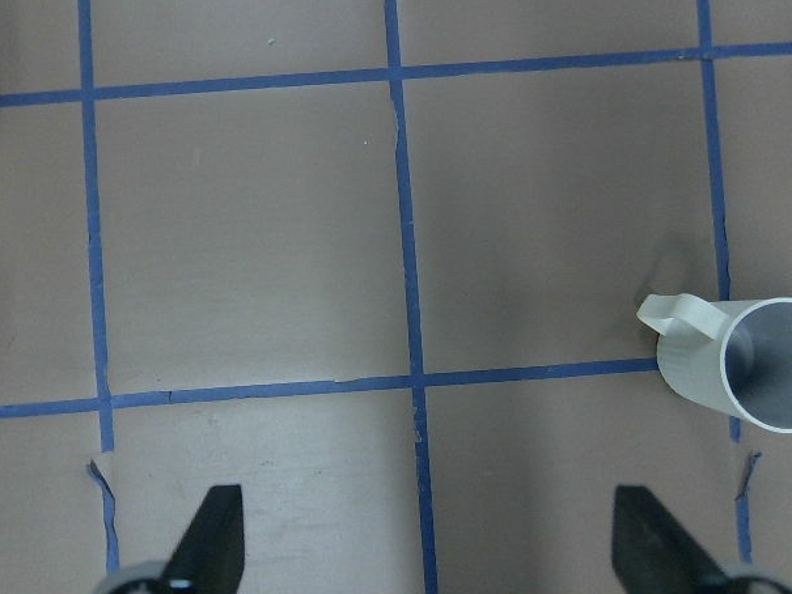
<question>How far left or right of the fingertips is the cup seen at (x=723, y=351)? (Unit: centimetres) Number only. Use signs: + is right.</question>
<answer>19.8</answer>
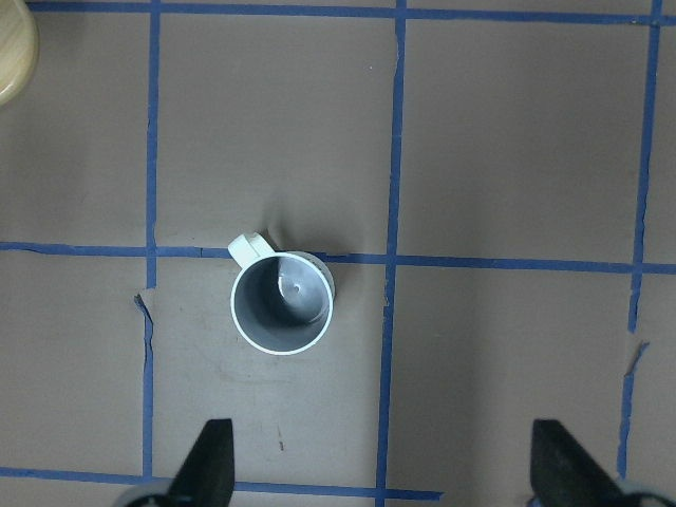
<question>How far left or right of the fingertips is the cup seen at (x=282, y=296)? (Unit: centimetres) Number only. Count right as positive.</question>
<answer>-7.3</answer>
